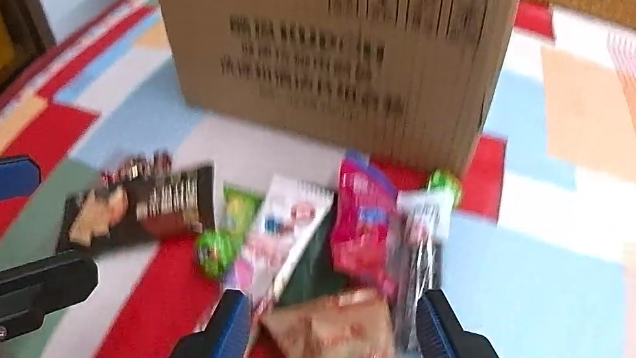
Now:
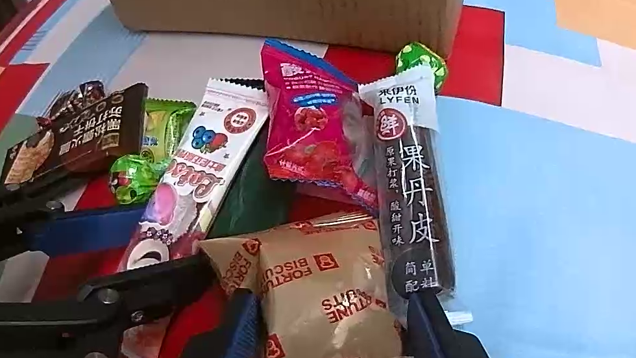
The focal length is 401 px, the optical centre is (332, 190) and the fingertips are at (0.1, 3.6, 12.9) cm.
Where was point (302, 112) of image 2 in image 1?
[363, 221]
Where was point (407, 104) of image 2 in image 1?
[431, 221]
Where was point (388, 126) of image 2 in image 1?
[415, 236]
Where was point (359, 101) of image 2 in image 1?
[398, 212]
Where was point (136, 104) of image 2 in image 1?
[209, 183]
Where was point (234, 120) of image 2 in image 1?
[298, 213]
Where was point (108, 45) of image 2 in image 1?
[167, 112]
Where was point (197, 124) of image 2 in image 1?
[267, 211]
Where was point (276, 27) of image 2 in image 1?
[332, 136]
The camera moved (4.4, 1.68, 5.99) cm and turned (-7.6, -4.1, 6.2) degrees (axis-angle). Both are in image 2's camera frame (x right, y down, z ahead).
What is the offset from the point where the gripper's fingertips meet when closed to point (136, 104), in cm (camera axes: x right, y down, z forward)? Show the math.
Same point in image 1: (209, 183)
Lens distortion: too large to triangulate
Estimated depth: about 20.5 cm
Right of the camera: about -11.2 cm
Down from the camera: about -4.9 cm
From the fingertips = (right, down, depth) - fingertips = (-11.2, -4.9, 20.5) - (0.1, 3.6, 12.9) = (-11.3, -8.5, 7.6) cm
Would closing now pinch that exact spot? no
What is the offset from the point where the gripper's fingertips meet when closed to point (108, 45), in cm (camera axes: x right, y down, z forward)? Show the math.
Same point in image 1: (167, 112)
Lens distortion: too large to triangulate
Estimated depth: about 26.0 cm
Right of the camera: about -17.4 cm
Down from the camera: about -11.2 cm
From the fingertips = (right, down, depth) - fingertips = (-17.4, -11.2, 26.0) - (0.1, 3.6, 12.9) = (-17.5, -14.8, 13.1) cm
Would closing now pinch that exact spot? no
